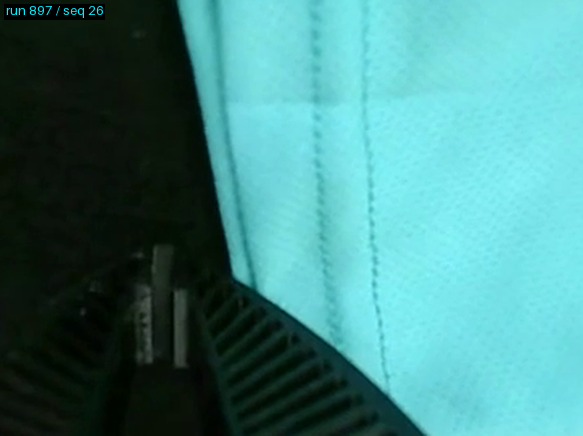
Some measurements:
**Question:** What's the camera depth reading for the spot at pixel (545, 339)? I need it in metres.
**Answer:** 0.161 m

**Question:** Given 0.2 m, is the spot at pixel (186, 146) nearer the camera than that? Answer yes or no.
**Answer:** yes

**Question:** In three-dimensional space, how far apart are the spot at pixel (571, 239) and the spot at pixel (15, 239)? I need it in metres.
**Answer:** 0.111 m

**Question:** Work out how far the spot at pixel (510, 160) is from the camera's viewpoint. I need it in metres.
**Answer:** 0.145 m

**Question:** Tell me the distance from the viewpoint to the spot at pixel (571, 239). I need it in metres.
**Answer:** 0.155 m

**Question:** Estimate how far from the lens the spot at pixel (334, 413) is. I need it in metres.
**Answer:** 0.096 m

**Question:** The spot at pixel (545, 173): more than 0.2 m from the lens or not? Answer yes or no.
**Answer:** no

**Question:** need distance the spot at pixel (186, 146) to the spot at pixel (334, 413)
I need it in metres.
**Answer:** 0.062 m

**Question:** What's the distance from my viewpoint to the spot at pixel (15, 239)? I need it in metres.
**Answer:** 0.142 m

